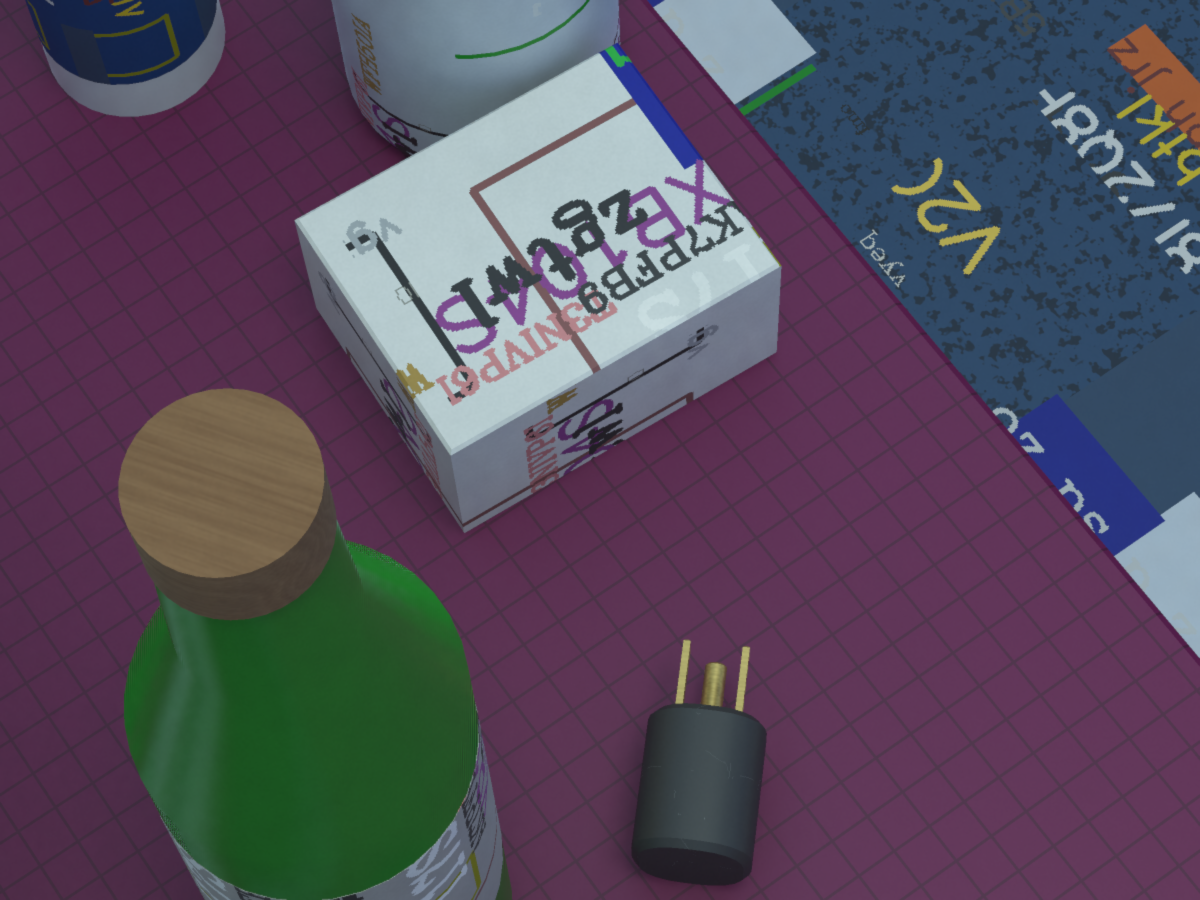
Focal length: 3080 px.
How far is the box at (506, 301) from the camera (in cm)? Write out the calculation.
Real size ~ 9.2 cm
Opposite edges: (367, 383), (717, 180)
Apparent size = sqrt((717 - 367)**2 + (383 - 180)**2) = 405 px
Depth = focal length * real size / apparent size = 3080 * 9.2 / 405 = 70.0 cm
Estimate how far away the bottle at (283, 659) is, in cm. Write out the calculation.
Real size ~ 5.7 cm
Opposite edges: (125, 690), (454, 626)
Apparent size = sqrt((454 - 125)**2 + (690 - 626)**2) = 335 px
Depth = focal length * real size / apparent size = 3080 * 5.7 / 335 = 52.4 cm
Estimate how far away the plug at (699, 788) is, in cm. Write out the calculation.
Real size ~ 4.8 cm
Opposite edges: (688, 882), (714, 662)
Apparent size = sqrt((714 - 688)**2 + (882 - 662)**2) = 222 px
Depth = focal length * real size / apparent size = 3080 * 4.8 / 222 = 66.6 cm
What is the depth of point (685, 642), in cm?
65.8
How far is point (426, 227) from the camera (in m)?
0.675
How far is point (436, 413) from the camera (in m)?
0.657
